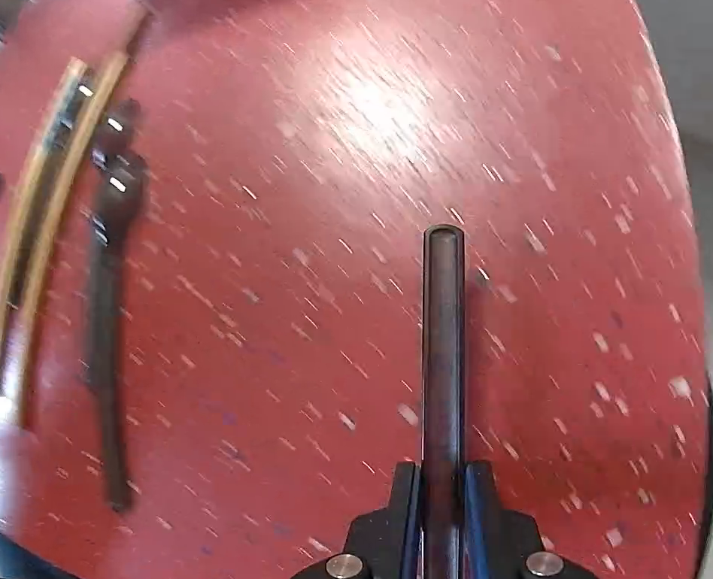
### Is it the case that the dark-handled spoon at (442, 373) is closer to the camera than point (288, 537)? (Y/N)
Y

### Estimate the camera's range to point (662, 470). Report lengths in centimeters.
11.0 cm

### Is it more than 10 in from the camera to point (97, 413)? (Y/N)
N

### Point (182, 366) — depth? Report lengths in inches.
6.8 in

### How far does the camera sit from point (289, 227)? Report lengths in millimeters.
175 mm

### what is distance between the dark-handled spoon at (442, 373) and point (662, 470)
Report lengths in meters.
0.078 m

